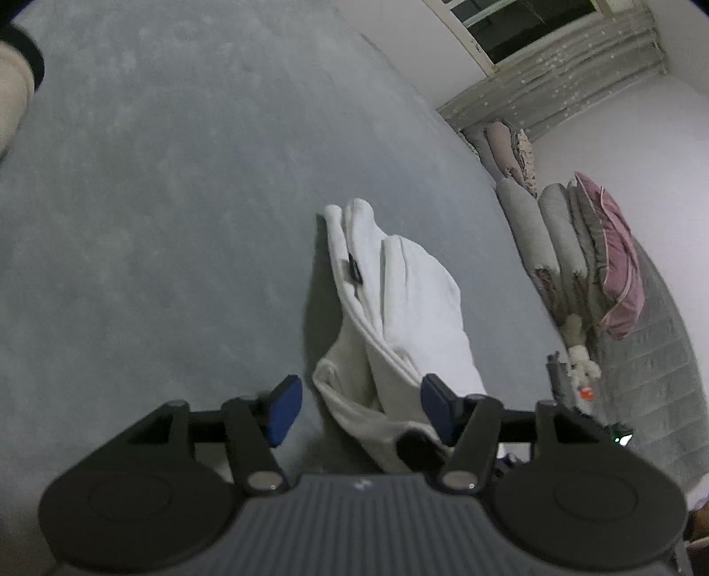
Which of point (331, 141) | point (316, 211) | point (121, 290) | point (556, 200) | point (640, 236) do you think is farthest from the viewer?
point (640, 236)

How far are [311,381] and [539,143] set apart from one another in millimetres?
3096

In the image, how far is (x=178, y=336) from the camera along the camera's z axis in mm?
140

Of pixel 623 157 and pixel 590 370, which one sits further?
pixel 623 157

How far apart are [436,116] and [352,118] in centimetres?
95.1

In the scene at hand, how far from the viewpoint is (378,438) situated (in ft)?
0.508

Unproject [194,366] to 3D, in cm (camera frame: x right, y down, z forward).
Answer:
(-8.1, 2.9, 14.0)

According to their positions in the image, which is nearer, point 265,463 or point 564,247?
point 265,463

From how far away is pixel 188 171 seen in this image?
0.581 ft

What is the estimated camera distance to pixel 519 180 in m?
1.961

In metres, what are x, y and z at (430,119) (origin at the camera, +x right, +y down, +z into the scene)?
(0.227, -0.643, 0.997)

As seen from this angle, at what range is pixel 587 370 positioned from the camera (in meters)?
1.139

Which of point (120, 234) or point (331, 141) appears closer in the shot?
point (120, 234)

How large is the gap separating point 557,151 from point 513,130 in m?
0.510

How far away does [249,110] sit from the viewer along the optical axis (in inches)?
9.88

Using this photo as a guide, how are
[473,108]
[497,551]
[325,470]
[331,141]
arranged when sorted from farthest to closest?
1. [473,108]
2. [331,141]
3. [325,470]
4. [497,551]

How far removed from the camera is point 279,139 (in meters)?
0.270

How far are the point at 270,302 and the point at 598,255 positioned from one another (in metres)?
1.356

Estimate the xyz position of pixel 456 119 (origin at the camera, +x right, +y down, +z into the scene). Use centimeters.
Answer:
(73.3, -148.1, 226.5)

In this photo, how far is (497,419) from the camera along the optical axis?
86 mm

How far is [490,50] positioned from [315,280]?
2950mm

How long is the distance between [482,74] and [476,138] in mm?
607

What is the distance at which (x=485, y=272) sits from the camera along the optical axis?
0.623 meters
